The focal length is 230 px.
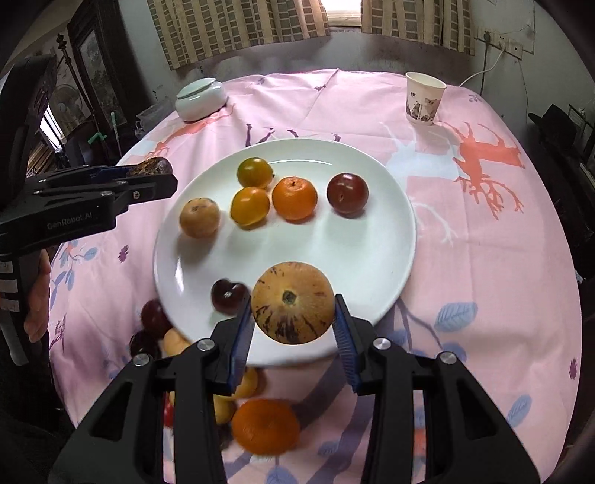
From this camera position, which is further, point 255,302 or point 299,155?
point 299,155

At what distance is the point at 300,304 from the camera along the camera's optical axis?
98 millimetres

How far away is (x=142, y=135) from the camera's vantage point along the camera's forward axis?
1033 mm

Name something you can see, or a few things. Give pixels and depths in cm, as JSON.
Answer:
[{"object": "dark plum", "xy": [347, 194], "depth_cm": 20.4}, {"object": "green-yellow fruit", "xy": [254, 172], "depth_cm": 24.2}, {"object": "pink worktop", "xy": [483, 242], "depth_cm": 17.6}]

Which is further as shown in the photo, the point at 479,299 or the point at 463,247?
the point at 463,247

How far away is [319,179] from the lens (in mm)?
257

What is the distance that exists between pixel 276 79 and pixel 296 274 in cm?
63.8

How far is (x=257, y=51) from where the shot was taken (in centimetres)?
85.0

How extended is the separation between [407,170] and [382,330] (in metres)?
0.198

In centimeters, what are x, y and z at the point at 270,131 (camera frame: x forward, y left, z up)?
(35.4, 4.1, 19.0)

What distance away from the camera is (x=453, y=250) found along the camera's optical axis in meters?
0.183

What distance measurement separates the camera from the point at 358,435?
12.0cm

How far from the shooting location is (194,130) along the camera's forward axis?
43.9cm

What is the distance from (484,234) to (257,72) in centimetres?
124.6

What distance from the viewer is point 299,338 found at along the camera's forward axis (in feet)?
0.317

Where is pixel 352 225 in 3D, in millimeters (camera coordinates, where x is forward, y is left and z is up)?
(219, -57, 18)

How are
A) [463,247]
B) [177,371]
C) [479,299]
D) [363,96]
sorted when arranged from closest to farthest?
[177,371] → [479,299] → [463,247] → [363,96]

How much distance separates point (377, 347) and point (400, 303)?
0.117 metres
